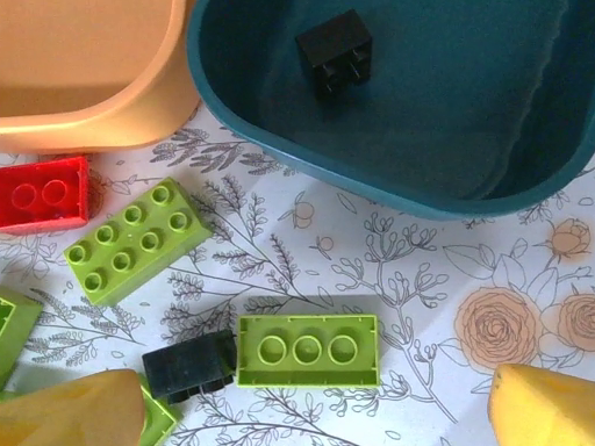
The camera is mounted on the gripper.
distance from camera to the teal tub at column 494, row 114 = 8.9 inches
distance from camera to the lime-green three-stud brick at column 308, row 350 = 8.2 inches
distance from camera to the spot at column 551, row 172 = 6.3 inches
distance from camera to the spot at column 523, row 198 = 6.1 inches
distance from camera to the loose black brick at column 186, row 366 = 7.5 inches
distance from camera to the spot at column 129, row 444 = 3.5 inches
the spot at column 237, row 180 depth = 9.4 inches
